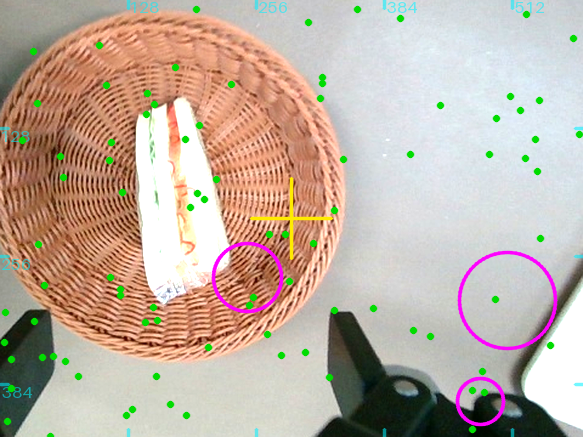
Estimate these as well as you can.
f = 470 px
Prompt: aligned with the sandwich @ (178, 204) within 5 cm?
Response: Yes

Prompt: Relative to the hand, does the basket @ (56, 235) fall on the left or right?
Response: Left, as far as I can tell.

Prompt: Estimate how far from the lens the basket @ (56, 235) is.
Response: The depth is 43.2 cm.

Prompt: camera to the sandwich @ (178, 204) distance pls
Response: Its depth is about 34.0 cm.

